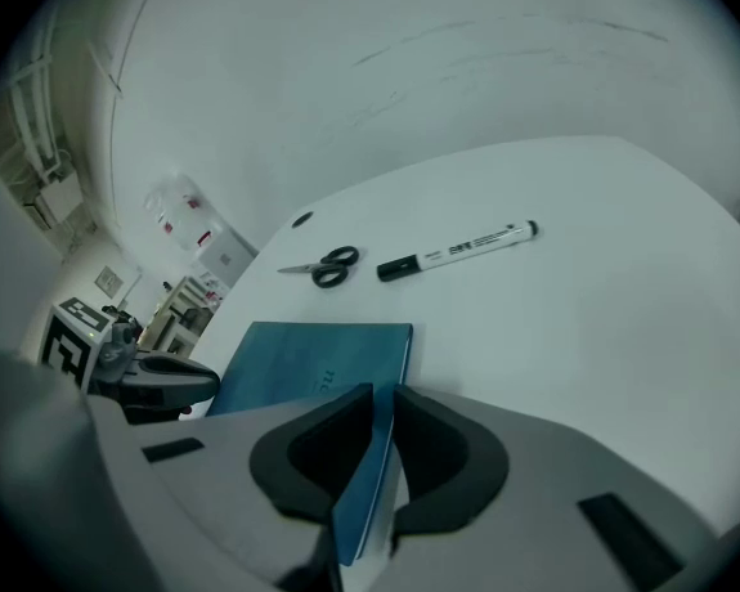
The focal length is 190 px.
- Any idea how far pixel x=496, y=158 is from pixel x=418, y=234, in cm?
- About 24.3 cm.
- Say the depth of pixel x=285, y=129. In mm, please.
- Looks like 533 mm.
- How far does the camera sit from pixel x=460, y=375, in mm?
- Pixel x=460, y=375 sits about 103 mm away.
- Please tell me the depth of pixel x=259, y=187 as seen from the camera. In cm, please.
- I'd estimate 76.5 cm.
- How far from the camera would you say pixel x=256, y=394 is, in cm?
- It's 15.9 cm away.
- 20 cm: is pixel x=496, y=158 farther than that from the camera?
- Yes.
